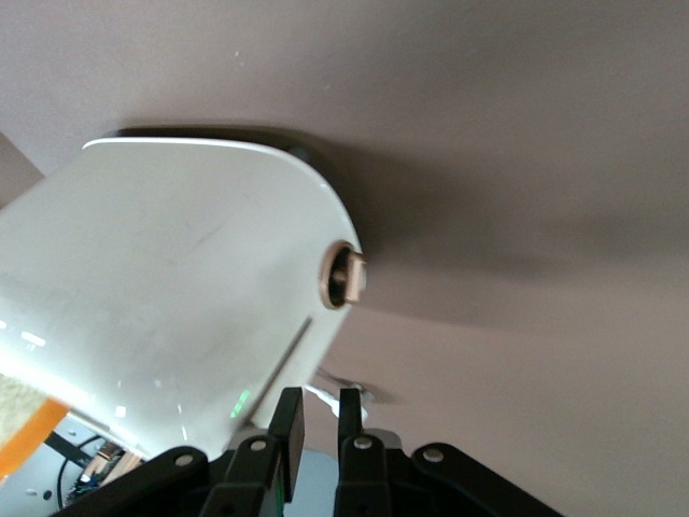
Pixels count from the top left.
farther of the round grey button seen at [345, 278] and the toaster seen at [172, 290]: The round grey button
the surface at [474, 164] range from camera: 20 centimetres
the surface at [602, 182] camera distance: 18 centimetres
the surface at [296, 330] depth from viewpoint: 21 centimetres
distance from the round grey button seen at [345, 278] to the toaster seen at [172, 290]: 9 centimetres
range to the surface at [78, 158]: 27 centimetres
